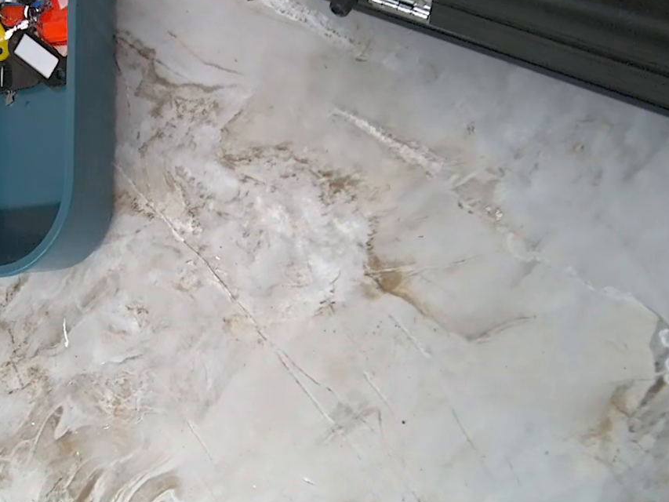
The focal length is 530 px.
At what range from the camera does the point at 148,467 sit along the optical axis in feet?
1.01

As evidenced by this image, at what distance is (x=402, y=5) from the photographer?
301 mm

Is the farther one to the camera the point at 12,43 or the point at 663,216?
the point at 12,43

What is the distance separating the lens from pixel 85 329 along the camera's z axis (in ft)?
1.07

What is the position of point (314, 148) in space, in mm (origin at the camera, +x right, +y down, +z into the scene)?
(-16, -55, 327)

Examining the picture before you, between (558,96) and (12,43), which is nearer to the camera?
(558,96)

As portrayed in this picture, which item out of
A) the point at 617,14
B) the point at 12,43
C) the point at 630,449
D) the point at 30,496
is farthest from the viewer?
the point at 12,43

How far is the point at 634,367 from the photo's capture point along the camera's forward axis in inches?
11.47

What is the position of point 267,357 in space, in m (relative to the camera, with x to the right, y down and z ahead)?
(-0.042, 0.060, 0.311)

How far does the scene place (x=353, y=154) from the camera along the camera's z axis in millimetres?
323

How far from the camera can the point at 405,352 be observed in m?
0.30

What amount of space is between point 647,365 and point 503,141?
4.97 inches

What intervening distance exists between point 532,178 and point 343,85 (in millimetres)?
114

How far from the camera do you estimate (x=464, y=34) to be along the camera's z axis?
0.30 metres

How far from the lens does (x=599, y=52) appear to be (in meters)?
0.28

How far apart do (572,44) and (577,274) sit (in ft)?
0.33

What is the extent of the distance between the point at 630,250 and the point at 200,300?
0.23m
